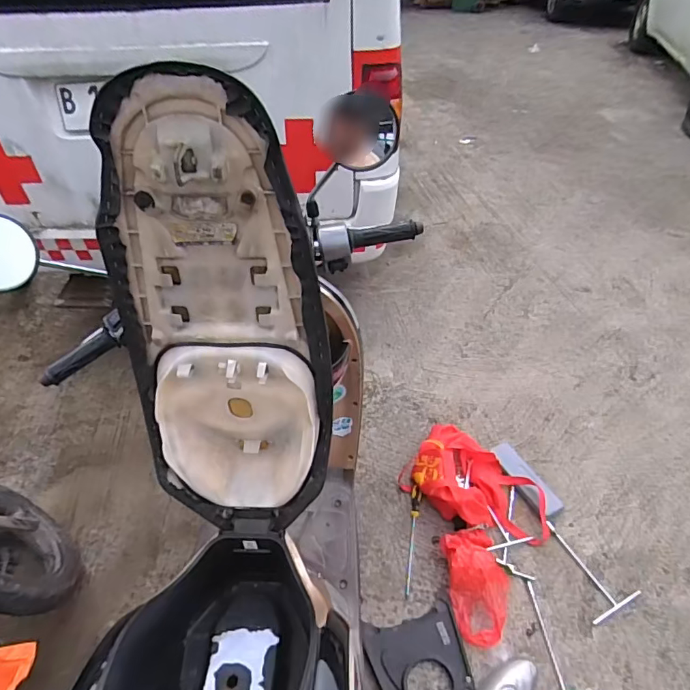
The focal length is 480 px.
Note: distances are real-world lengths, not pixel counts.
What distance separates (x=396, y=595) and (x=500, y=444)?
646 mm

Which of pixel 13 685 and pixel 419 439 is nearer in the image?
pixel 13 685

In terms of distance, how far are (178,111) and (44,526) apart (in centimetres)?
142.6

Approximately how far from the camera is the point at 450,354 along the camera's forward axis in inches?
81.05

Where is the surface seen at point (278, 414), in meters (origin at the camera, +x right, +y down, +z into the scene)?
(-0.114, 0.120, 0.828)

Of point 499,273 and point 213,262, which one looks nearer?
point 213,262

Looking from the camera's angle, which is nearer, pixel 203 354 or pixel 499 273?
pixel 203 354

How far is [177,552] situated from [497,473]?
1.05m

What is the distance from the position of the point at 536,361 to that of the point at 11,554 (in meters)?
1.88

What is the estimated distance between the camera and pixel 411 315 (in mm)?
2257

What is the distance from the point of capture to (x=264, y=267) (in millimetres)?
673

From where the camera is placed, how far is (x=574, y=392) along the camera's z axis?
1.87 metres

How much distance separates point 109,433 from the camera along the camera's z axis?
1.81 metres

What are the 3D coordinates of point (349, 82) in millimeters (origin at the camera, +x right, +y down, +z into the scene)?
(13, -776, 1429)

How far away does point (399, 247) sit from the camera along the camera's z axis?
8.804ft

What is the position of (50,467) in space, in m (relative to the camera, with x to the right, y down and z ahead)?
(-1.047, 0.436, 1.718)

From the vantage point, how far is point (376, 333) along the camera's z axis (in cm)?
220.4

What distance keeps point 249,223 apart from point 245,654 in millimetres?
749

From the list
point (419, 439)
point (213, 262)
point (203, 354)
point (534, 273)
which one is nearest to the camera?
point (213, 262)

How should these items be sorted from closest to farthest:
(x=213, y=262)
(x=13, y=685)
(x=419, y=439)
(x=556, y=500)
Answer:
(x=213, y=262)
(x=13, y=685)
(x=556, y=500)
(x=419, y=439)

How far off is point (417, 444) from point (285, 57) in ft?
4.33

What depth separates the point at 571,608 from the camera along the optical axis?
132.8 centimetres

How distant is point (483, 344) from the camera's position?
209.2 cm
